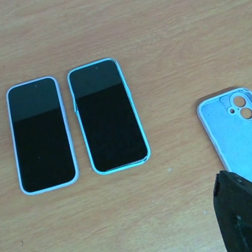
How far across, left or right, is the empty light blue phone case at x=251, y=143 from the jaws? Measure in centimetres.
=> Right by 19.5 cm.
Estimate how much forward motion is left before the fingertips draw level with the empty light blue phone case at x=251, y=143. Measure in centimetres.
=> About 19.0 cm.
